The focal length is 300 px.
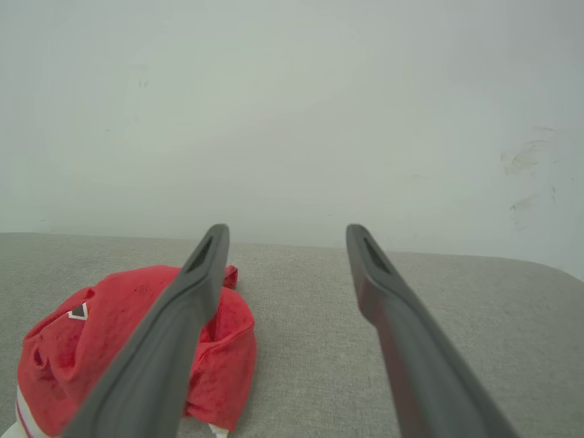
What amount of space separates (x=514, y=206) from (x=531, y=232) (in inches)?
2.84

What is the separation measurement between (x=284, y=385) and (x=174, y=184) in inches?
20.88

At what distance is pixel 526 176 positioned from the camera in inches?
22.10

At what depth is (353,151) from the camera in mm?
580

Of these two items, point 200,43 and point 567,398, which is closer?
point 567,398

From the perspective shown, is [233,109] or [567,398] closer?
[567,398]

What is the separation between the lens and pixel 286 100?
1.828 feet

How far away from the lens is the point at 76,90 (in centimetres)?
59.5

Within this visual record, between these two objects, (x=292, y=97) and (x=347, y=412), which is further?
(x=292, y=97)

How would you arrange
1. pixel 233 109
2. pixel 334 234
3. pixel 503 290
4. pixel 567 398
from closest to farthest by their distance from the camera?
pixel 567 398, pixel 503 290, pixel 233 109, pixel 334 234

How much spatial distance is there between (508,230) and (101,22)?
904 mm

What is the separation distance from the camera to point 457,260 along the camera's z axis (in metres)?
0.44

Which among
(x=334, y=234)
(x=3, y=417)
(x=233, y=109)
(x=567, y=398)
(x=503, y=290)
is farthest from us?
(x=334, y=234)

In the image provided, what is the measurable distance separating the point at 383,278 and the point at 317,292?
0.904ft

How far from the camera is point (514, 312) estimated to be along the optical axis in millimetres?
325

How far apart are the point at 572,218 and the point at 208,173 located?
74.6 cm

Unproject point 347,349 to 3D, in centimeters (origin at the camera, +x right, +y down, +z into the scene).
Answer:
(5.0, 11.9, 27.2)

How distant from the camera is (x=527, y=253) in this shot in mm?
619

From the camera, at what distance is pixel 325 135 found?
57.5 cm

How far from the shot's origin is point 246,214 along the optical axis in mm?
659

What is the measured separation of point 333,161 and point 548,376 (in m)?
0.45

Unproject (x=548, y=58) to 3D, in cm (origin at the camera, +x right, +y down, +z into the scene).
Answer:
(43.2, -27.1, 48.5)

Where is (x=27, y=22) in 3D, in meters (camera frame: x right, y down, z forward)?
(-0.539, -0.400, 0.551)
